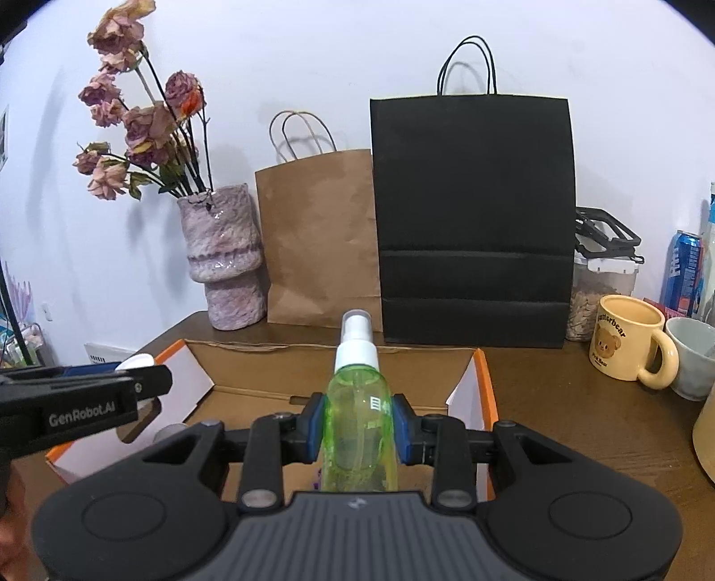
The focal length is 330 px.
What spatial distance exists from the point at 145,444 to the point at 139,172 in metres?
0.445

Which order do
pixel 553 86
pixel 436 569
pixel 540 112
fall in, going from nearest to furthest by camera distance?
pixel 436 569 → pixel 540 112 → pixel 553 86

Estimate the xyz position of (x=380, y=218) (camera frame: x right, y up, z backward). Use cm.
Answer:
(2.8, 13.2, -40.7)

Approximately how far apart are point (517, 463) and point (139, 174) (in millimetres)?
623

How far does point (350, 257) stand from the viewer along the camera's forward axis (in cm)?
48.2

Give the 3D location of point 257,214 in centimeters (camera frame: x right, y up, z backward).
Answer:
(-18.4, 19.6, -55.8)

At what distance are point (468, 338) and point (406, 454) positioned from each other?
0.363m

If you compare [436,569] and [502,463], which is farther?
[502,463]

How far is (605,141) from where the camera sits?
35.4 centimetres

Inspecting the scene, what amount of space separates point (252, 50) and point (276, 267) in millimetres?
426

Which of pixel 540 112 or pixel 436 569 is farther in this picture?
pixel 540 112

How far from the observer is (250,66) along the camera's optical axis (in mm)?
447

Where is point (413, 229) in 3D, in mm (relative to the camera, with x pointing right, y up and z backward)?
(68, 118, -402)

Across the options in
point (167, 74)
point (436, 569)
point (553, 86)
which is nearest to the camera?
point (436, 569)

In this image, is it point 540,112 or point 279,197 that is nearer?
point 540,112

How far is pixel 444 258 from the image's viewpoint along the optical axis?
403 millimetres

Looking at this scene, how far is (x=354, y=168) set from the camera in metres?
0.443

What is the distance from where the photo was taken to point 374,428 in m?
0.121

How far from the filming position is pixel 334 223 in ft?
1.554

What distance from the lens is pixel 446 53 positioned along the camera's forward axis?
1.211ft

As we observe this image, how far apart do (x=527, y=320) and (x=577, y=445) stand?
19.5cm

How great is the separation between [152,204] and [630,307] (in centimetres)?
93.9

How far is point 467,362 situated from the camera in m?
0.292
